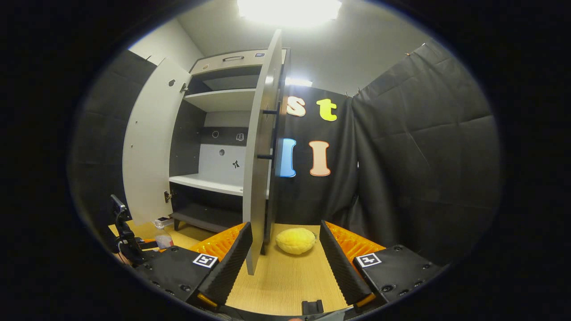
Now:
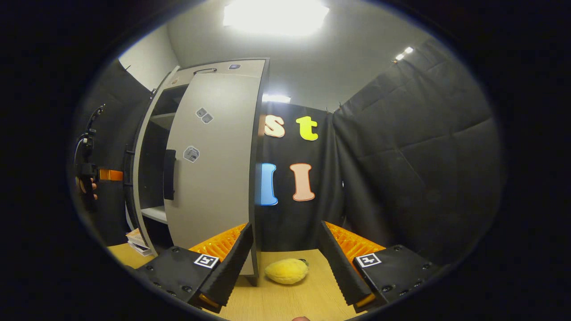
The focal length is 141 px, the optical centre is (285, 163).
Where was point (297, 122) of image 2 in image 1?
[317, 104]
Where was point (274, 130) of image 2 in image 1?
[295, 110]
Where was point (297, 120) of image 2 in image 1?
[317, 102]
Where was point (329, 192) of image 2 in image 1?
[344, 168]
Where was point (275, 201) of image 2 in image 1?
[293, 174]
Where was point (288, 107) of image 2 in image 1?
[309, 90]
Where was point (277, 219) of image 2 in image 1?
[293, 190]
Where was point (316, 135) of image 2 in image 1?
[334, 116]
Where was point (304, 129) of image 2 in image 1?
[323, 110]
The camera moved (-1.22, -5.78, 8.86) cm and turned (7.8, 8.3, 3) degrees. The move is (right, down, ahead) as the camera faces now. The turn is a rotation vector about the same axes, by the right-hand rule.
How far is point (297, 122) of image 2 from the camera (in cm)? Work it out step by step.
Match in image 1: (317, 104)
Lens distortion: too large to triangulate
Depth ≈ 112.3 cm
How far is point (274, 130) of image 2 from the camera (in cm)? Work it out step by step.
Match in image 1: (295, 110)
Lens distortion: too large to triangulate
Depth ≈ 101.1 cm
